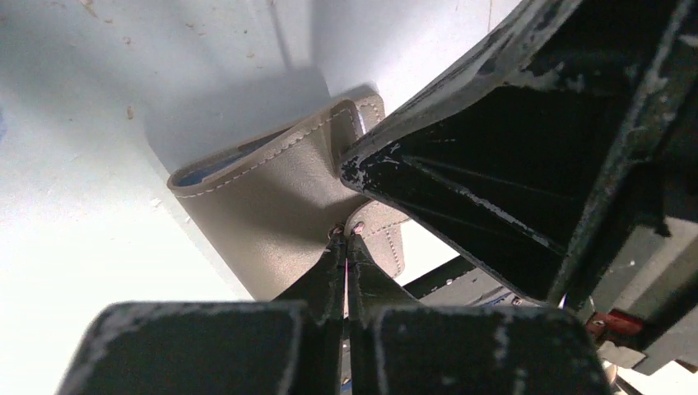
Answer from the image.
**Between the surface at [165, 224] and the surface at [183, 104], which is further from where the shot was taken?**
the surface at [165, 224]

**Could you estimate how far the surface at [243, 225] is from the camera?**
approximately 12.7 centimeters

**Quick one: depth of the surface at [53, 103]?**
approximately 9.6 centimeters

**Give me the depth of the surface at [296, 43].**
approximately 11.5 centimeters

